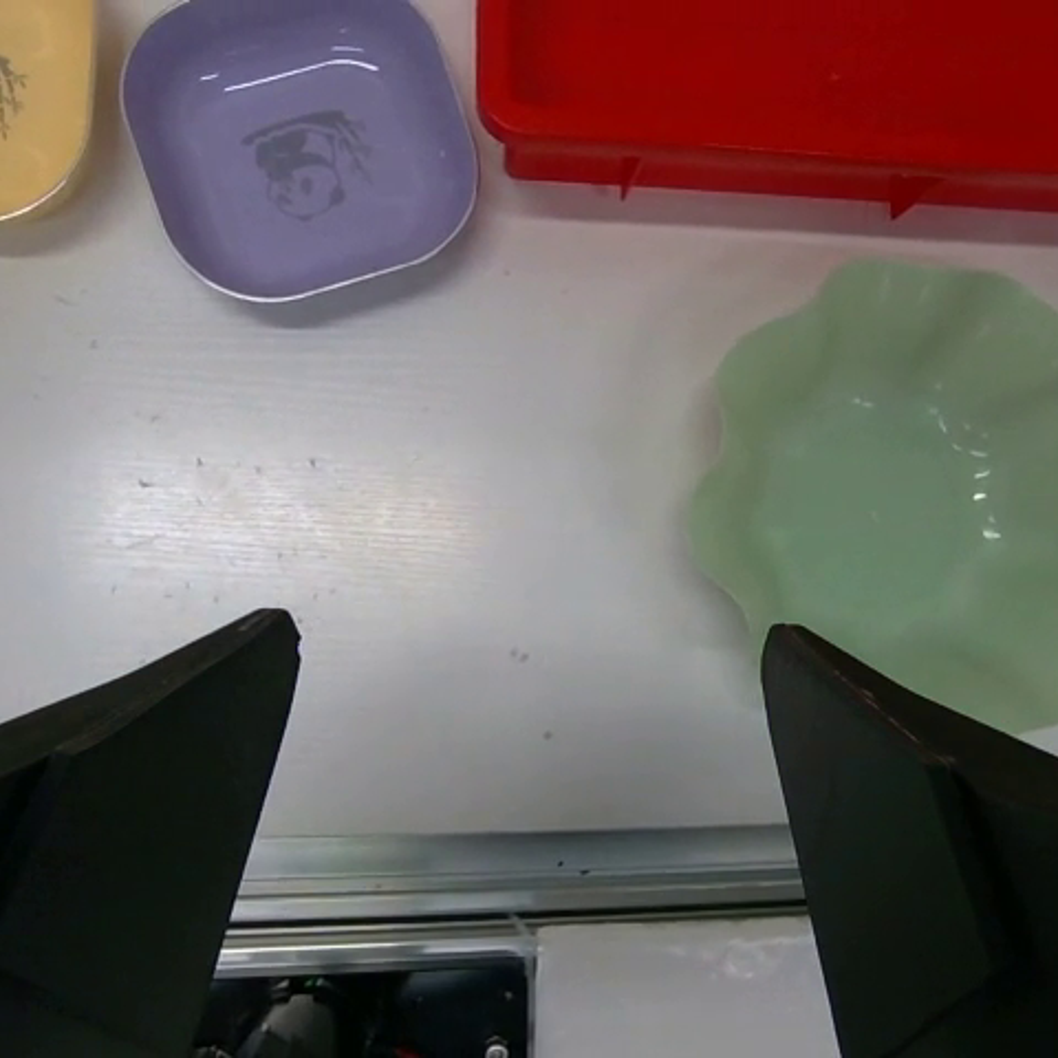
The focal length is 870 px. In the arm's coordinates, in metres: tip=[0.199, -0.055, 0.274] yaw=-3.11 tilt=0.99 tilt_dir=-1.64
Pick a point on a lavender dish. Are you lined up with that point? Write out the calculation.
Lavender dish: at (303, 137)
Where the gripper would land if lowered straight down: (458, 629)
Gap right in the picture ≈ -0.081 m
Gap up in the picture ≈ 0.235 m
Picture right, in the arm's axes = (cos(yaw), sin(yaw)) = (cos(-3.11), sin(-3.11)) = (-1.000, -0.032)
Picture up, in the arm's axes = (-sin(yaw), cos(yaw)) = (0.032, -1.000)
Move = gap right × picture right + gap up × picture up = -0.081 × (-1.000, -0.032) + 0.235 × (0.032, -1.000) = (0.089, -0.232) m
New position = tip + move = (0.199, -0.055) + (0.089, -0.232) = (0.288, -0.287) m
Distance to move = √(0.089² + (-0.232)²) = 0.248 m
Lined up (within 0.02 m)? 0.248 ≥ 0.02, so no
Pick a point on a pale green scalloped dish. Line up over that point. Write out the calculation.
Pale green scalloped dish: at (935, 494)
Where the gripper would land if lowered straight down: (458, 629)
Gap right in the picture ≈ 0.243 m
Gap up in the picture ≈ 0.071 m
Picture right, in the arm's axes = (cos(yaw), sin(yaw)) = (cos(-3.11), sin(-3.11)) = (-1.000, -0.032)
Picture up, in the arm's axes = (-sin(yaw), cos(yaw)) = (0.032, -1.000)
Move = gap right × picture right + gap up × picture up = 0.243 × (-1.000, -0.032) + 0.071 × (0.032, -1.000) = (-0.241, -0.079) m
New position = tip + move = (0.199, -0.055) + (-0.241, -0.079) = (-0.042, -0.134) m
Distance to move = √((-0.241)² + (-0.079)²) = 0.254 m
Lined up already (within 0.02 m)? 0.254 ≥ 0.02, so no
